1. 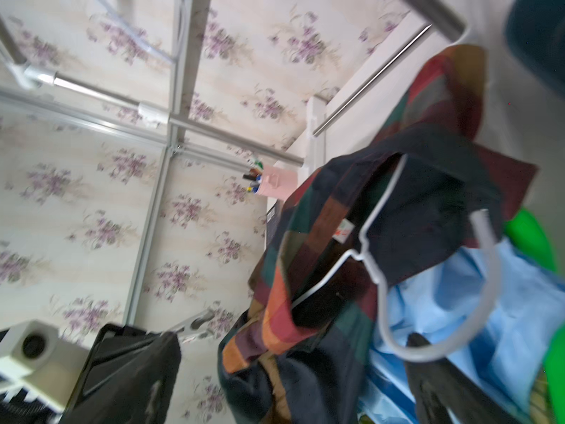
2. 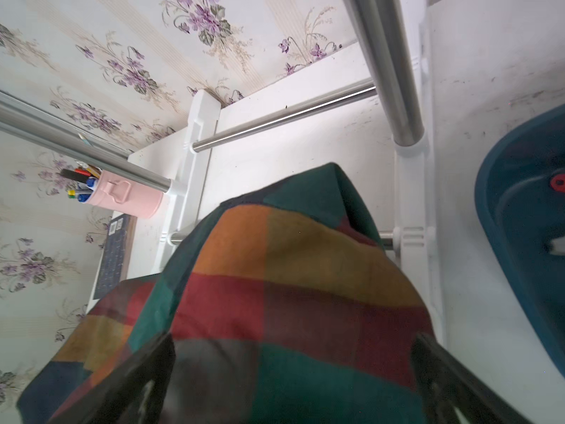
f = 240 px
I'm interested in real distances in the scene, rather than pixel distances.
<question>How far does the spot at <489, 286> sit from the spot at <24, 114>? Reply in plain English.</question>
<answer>The spot at <24, 114> and the spot at <489, 286> sit about 878 mm from each other.</answer>
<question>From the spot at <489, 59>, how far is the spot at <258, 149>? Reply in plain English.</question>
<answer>The segment joining the spot at <489, 59> and the spot at <258, 149> has a length of 290 mm.</answer>
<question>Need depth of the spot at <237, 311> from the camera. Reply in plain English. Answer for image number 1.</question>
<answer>The camera is separated from the spot at <237, 311> by 852 mm.</answer>
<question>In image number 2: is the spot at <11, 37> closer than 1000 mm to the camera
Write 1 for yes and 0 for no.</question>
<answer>1</answer>
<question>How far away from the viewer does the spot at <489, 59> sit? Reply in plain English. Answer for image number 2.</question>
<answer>Looking through the camera, the spot at <489, 59> is about 225 mm away.</answer>
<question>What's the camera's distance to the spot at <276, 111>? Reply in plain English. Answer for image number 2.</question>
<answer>The camera is separated from the spot at <276, 111> by 373 mm.</answer>
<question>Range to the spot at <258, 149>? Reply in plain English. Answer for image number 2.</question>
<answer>From where the picture was taken, the spot at <258, 149> is about 382 mm away.</answer>
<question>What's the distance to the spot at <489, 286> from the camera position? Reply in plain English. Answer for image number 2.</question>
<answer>The distance from the camera to the spot at <489, 286> comes out to 182 mm.</answer>
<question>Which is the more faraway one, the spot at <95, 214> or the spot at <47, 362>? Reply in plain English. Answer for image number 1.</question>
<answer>Between the spot at <95, 214> and the spot at <47, 362>, the one lying at greater depth is the spot at <95, 214>.</answer>
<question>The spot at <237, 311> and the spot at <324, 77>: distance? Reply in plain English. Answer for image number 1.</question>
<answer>Going straight from the spot at <237, 311> to the spot at <324, 77> covers 746 mm.</answer>
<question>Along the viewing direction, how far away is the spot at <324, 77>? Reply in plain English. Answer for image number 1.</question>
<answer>The spot at <324, 77> has a depth from the camera of 611 mm.</answer>
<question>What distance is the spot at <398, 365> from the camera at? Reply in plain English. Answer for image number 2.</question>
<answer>From the lens, the spot at <398, 365> is about 94 mm away.</answer>
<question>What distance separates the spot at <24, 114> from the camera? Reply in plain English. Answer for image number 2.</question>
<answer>The range from the camera to the spot at <24, 114> is 557 mm.</answer>
